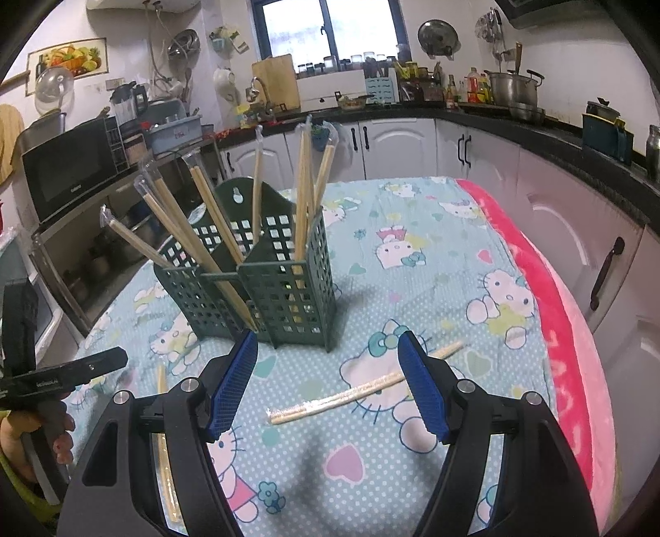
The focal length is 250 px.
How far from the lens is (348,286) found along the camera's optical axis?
32.0 cm

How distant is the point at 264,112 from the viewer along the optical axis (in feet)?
4.949

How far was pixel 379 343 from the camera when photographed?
9.55 inches

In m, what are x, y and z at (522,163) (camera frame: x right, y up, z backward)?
(0.454, 0.252, -0.423)

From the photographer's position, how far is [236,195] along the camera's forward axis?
0.798ft

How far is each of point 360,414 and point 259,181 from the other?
0.746ft

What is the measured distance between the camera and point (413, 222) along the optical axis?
0.424 metres

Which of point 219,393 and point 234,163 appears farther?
point 234,163

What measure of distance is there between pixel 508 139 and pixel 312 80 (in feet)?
5.209

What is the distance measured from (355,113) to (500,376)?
1323mm

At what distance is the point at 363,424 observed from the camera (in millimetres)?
179

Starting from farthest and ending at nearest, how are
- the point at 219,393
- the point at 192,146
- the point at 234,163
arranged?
the point at 234,163 > the point at 192,146 > the point at 219,393

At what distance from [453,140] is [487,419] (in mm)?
1152

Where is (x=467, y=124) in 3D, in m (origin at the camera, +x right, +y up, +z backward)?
(0.493, 0.519, -0.687)

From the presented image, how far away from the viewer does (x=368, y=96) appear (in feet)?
4.552

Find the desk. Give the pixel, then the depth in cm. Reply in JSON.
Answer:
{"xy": [412, 215], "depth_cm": 44.4}

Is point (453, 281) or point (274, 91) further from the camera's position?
point (274, 91)

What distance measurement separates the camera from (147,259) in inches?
34.02
